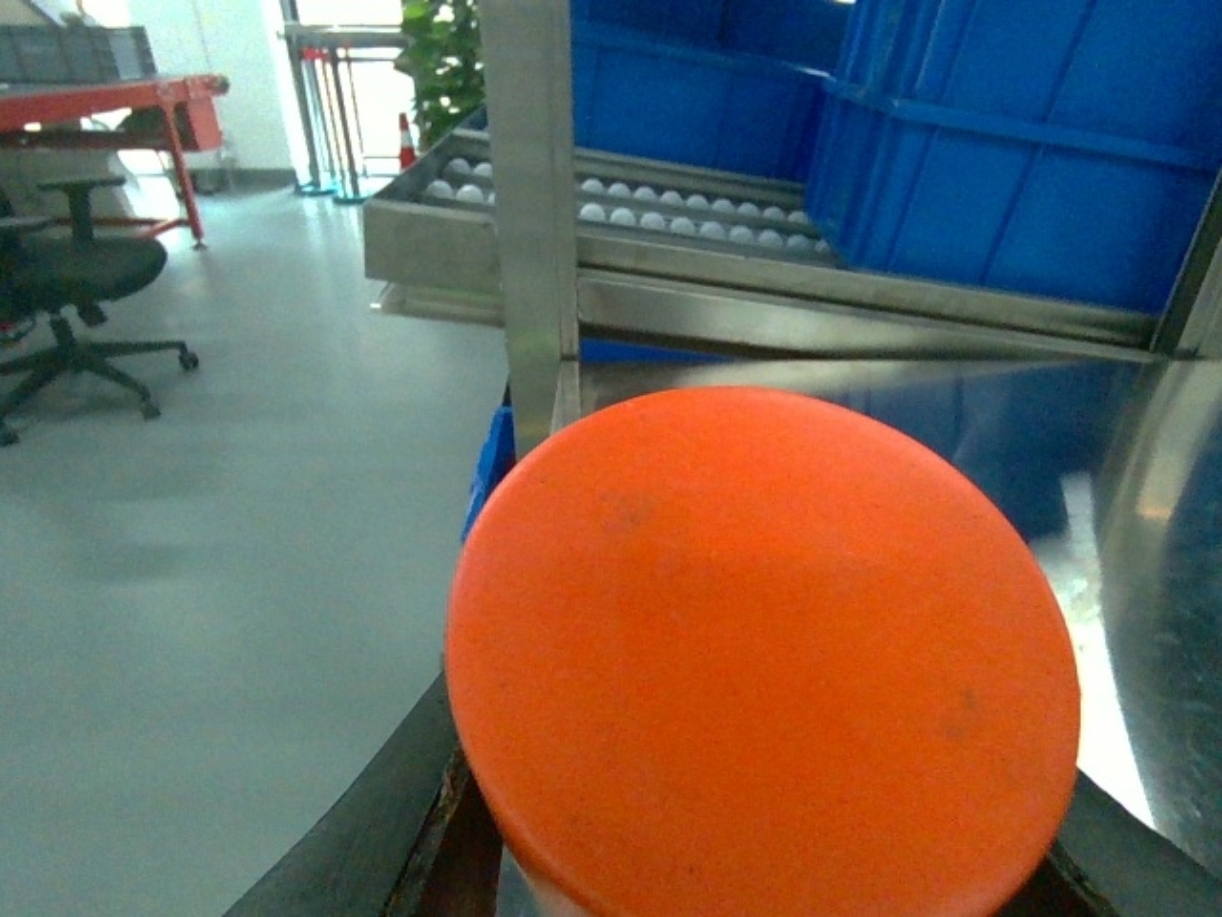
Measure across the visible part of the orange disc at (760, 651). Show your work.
True size ≈ 5.3 cm
Edges: (447, 651), (1072, 651)
Size in pixels = 1072 - 447 = 625 px
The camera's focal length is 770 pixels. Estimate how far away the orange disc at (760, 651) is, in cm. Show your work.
Depth = focal length · true size / size in pixels = 770 · 5.3 / 625 = 6.5 cm
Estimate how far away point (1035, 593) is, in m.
0.07
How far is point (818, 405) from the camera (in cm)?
7.2
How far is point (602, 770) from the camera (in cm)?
6.0
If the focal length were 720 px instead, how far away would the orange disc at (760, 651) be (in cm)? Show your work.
Depth = focal length · true size / size in pixels = 720 · 5.3 / 625 = 6.1 cm
